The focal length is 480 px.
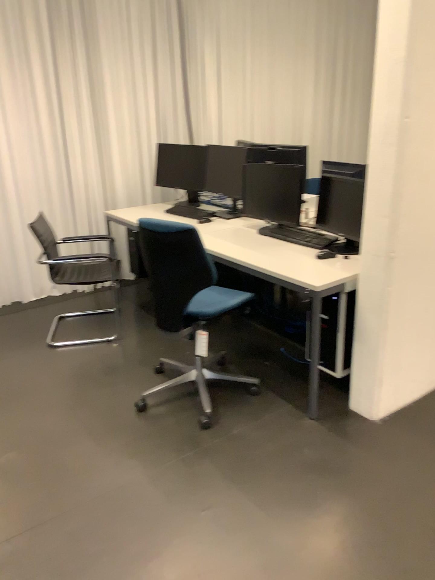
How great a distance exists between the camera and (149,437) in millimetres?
2350

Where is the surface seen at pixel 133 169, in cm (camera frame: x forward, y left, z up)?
(436, 75, 103)

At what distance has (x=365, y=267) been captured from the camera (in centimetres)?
228

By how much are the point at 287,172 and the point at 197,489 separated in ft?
6.22

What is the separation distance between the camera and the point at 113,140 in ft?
13.6

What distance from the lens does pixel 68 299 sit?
164 inches

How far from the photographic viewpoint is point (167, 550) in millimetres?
1734

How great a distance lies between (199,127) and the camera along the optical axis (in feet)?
15.0

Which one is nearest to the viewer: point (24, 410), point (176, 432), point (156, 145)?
point (176, 432)

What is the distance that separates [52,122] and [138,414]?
8.28ft

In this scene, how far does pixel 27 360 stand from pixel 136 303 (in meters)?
1.10

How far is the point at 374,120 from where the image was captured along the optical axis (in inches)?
80.7

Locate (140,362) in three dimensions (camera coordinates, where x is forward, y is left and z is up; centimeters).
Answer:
(307, 49, -50)

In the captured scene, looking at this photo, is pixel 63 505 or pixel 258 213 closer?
pixel 63 505

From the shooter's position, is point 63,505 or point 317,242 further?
point 317,242

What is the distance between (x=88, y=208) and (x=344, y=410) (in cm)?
276

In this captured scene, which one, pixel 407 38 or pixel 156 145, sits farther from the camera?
pixel 156 145

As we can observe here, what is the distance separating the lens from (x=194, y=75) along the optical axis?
4.39 meters

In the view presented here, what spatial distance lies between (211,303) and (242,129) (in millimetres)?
2805

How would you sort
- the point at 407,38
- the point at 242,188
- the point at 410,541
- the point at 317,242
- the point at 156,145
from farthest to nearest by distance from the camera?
1. the point at 156,145
2. the point at 242,188
3. the point at 317,242
4. the point at 407,38
5. the point at 410,541

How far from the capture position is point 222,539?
1770 millimetres

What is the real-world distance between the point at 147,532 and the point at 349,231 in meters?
1.82

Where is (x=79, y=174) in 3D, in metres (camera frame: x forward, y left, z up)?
(4.05, 1.16, 0.92)
